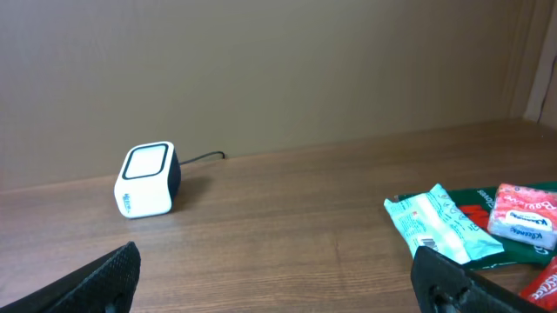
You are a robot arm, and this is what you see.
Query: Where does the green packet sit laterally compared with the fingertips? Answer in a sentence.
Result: It comes to 0.270 m right.
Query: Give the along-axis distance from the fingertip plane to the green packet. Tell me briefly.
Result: Estimated 0.253 m.
